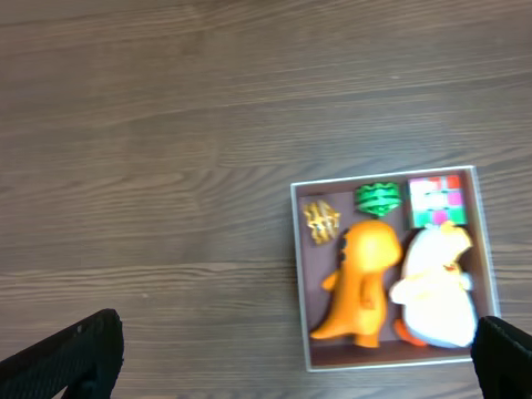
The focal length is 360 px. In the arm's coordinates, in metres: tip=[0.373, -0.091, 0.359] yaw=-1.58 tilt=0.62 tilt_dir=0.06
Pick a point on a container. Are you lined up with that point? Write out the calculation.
Container: pixel (317, 263)
Going straight down, the gripper lands at: (312, 273)
Error right in the picture ≈ 0.006 m
Error up in the picture ≈ 0.013 m
Picture right, in the arm's axes = (cos(yaw), sin(yaw)) = (cos(-1.58), sin(-1.58)) = (-0.009, -1.000)
Picture up, in the arm's axes = (-sin(yaw), cos(yaw)) = (1.000, -0.009)
Move = error right * picture right + error up * picture up = 0.006 * (-0.009, -1.000) + 0.013 * (1.000, -0.009) = (0.013, -0.006) m
Goal = tip + move = (0.373, -0.091) + (0.013, -0.006) = (0.386, -0.097) m
Length of the move = sqrt(0.013^2 + (-0.006)^2) = 0.014 m
Lined up (within 0.02 m)? 0.014 < 0.02, so yes
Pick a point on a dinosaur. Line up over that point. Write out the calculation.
Dinosaur: pixel (356, 283)
Going straight down, the gripper lands at: (312, 273)
Error right in the picture ≈ 0.048 m
Error up in the picture ≈ -0.007 m
Picture right, in the arm's axes = (cos(yaw), sin(yaw)) = (cos(-1.58), sin(-1.58)) = (-0.009, -1.000)
Picture up, in the arm's axes = (-sin(yaw), cos(yaw)) = (1.000, -0.009)
Move = error right * picture right + error up * picture up = 0.048 * (-0.009, -1.000) + (-0.007) * (1.000, -0.009) = (-0.007, -0.048) m
Goal = tip + move = (0.373, -0.091) + (-0.007, -0.048) = (0.366, -0.139) m
Length of the move = sqrt((-0.007)^2 + (-0.048)^2) = 0.049 m
Already lined up (within 0.02 m)? 0.049 >= 0.02, so no
